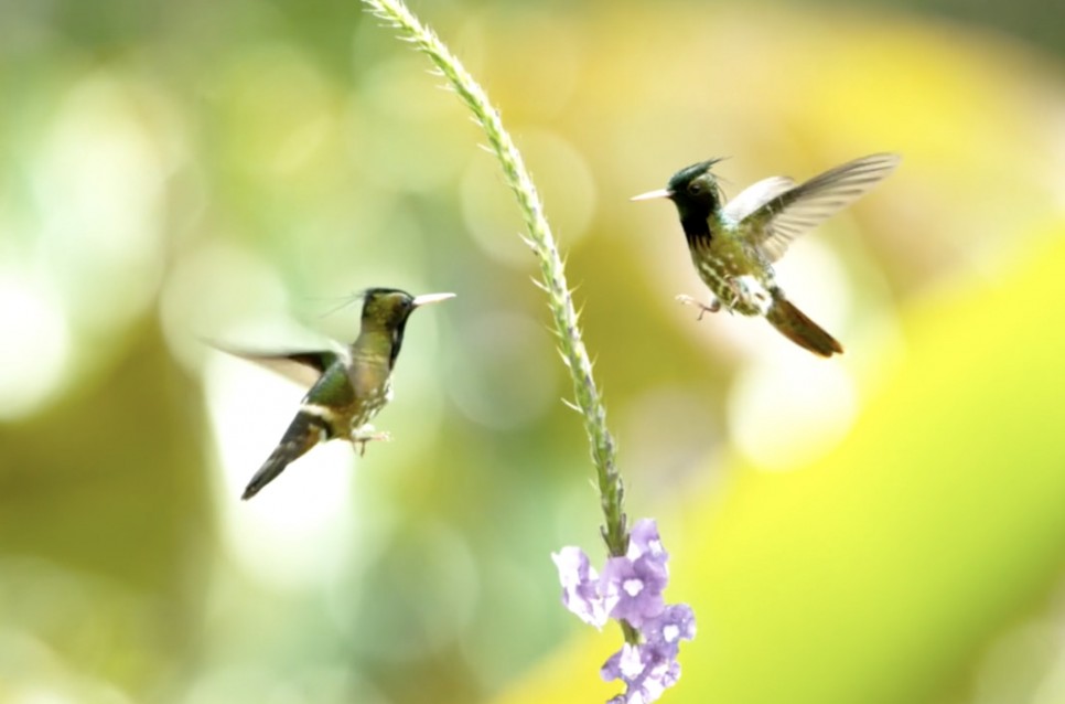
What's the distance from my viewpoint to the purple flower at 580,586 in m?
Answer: ~0.449 m
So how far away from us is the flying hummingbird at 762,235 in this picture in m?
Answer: ~0.509 m
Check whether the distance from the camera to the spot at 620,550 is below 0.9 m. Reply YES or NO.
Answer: YES
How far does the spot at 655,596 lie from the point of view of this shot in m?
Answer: ~0.454 m
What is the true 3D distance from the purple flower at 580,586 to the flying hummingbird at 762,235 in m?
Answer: ~0.115 m
